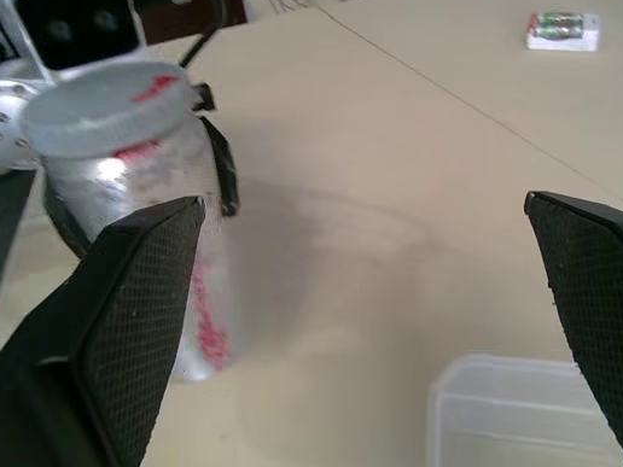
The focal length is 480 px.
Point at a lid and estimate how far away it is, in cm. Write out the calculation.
Position in the image: (118, 105)
Edge pixels: (25, 137), (187, 83)
Span in the image = √((187 - 25)² + (137 - 83)²) = 171 px
Actual span ≈ 5.1 cm
Depth = focal length × actual span / span in the image = 480 × 5.1 / 171 = 14.3 cm
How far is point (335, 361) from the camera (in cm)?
24.6
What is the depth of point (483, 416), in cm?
21.1
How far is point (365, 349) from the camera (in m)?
0.250
